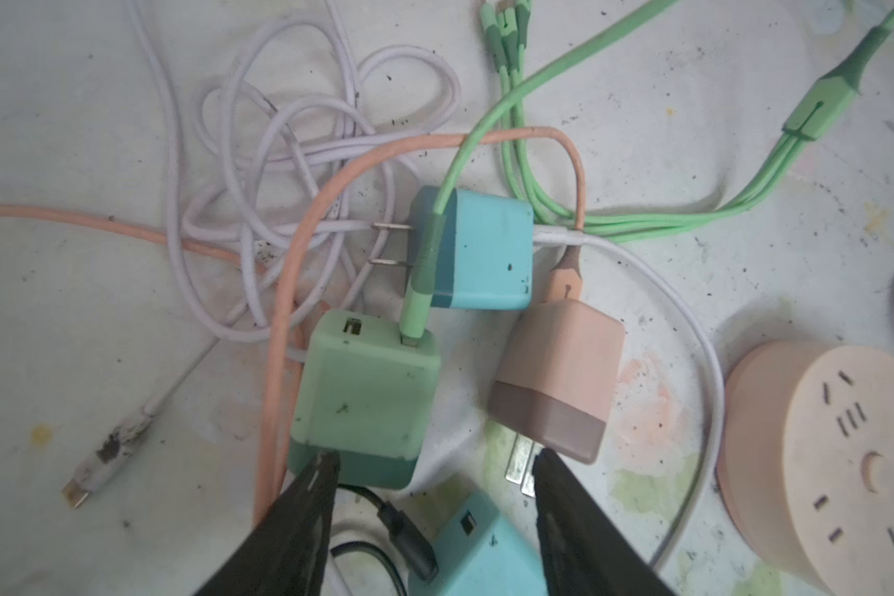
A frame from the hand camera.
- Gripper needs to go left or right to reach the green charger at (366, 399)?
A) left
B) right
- A
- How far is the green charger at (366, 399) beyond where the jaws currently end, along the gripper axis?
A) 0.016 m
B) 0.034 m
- A
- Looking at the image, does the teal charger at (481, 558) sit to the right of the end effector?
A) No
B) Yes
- B
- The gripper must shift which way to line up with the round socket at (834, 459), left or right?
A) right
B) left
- A
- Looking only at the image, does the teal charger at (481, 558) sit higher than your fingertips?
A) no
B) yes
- A
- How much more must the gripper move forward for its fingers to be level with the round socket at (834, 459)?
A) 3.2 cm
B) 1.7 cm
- A
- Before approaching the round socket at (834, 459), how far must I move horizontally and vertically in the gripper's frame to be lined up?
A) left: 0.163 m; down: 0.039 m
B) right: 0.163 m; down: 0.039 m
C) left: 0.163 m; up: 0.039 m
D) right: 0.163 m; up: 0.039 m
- B
